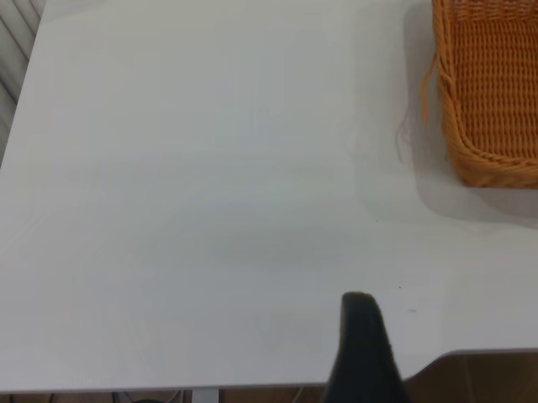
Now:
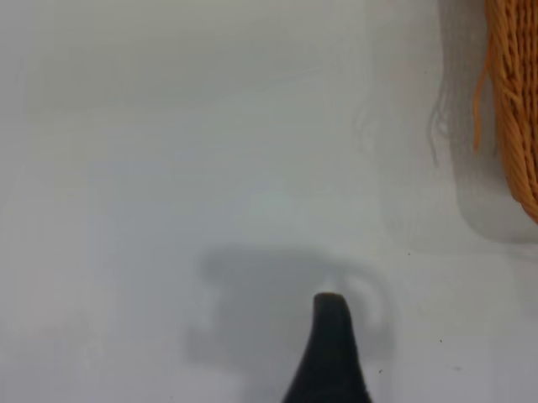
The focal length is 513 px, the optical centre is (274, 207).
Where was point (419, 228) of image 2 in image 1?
[386, 203]
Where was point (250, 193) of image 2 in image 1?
[257, 169]
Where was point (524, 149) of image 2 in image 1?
[457, 117]
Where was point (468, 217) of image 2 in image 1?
[424, 198]
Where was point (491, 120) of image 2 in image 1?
[442, 136]
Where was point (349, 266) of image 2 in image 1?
[329, 226]
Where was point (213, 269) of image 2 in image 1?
[219, 220]
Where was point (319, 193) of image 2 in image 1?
[310, 173]
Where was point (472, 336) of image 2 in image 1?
[426, 285]
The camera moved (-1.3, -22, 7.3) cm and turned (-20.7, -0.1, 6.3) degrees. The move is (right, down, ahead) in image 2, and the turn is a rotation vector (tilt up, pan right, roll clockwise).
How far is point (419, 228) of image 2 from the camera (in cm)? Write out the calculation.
In image 1: (386, 203)
Lens distortion: small
Without the rotation = (386, 203) rotated by (20.7, 0.1, -6.3) degrees = (384, -5)
Parallax in y = -5 - 228 = -233 px
Pixels from centre = -5 - 207 = -212 px
Depth = (focal length · move down - pixels from centre · move ahead) / parallax = (513 · (-22) - (-212) · 7.3) / (-233) = (-11286 - (-1547.6)) / (-233) = -9738.4 / (-233) = 41.8 cm
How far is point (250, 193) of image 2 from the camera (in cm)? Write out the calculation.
In image 1: (257, 169)
Lens distortion: small
Without the rotation = (257, 169) rotated by (20.7, 0.1, -6.3) degrees = (241, -29)
Parallax in y = -29 - 193 = -222 px
Pixels from centre = -29 - 207 = -236 px
Depth = (focal length · move down - pixels from centre · move ahead) / parallax = (513 · (-22) - (-236) · 7.3) / (-222) = (-11286 - (-1722.8)) / (-222) = -9563.2 / (-222) = 43.1 cm
